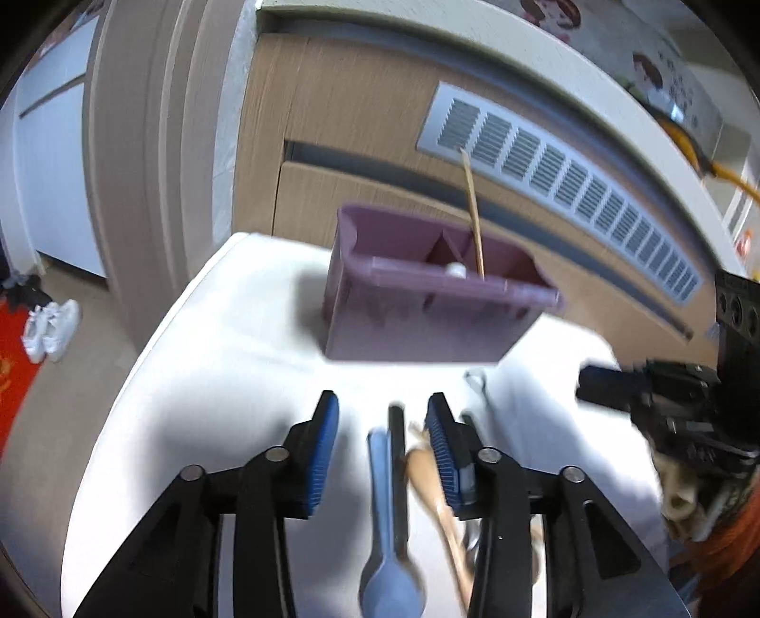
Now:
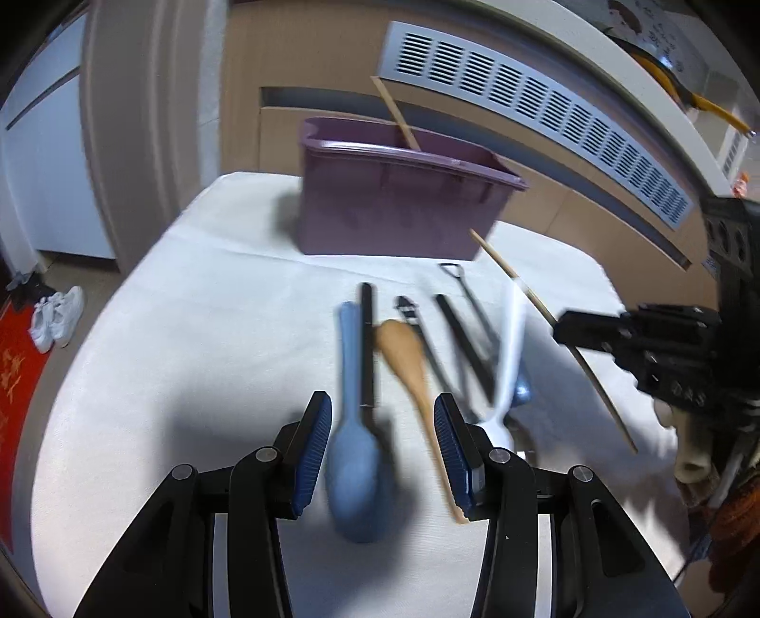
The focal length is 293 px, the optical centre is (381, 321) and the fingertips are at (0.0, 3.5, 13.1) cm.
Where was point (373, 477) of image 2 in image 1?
[408, 604]
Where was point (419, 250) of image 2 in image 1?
[447, 356]
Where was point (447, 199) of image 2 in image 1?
[485, 318]
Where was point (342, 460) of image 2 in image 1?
[379, 593]
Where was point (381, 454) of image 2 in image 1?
[414, 584]
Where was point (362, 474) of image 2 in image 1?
[399, 602]
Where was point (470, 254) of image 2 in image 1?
[496, 358]
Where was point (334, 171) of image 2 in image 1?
[376, 296]
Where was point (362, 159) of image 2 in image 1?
[408, 291]
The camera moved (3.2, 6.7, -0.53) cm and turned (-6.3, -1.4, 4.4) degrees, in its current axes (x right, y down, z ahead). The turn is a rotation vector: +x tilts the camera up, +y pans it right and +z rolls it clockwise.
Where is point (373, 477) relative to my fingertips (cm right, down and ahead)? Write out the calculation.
Match in image 1: (408, 604)
Lens distortion: too large to triangulate
Depth by eye: about 12.6 cm
Right of the camera: about -0.4 cm
Down from the camera: about 7.4 cm
From the fingertips = (right, down, depth) - fingertips = (-0.4, 7.4, 12.6) - (0.0, 3.5, 13.1) = (-0.4, 3.9, -0.5) cm
Between the fingers? no
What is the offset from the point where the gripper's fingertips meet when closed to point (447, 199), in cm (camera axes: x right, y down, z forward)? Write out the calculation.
Match in image 1: (485, 318)
Lens distortion: too large to triangulate
Depth by eye: about 22.1 cm
Right of the camera: about 5.4 cm
Down from the camera: about -10.0 cm
From the fingertips = (right, down, depth) - fingertips = (5.4, -10.0, 22.1) - (0.0, 3.5, 13.1) = (5.4, -13.5, 9.0) cm
Between the fingers? no
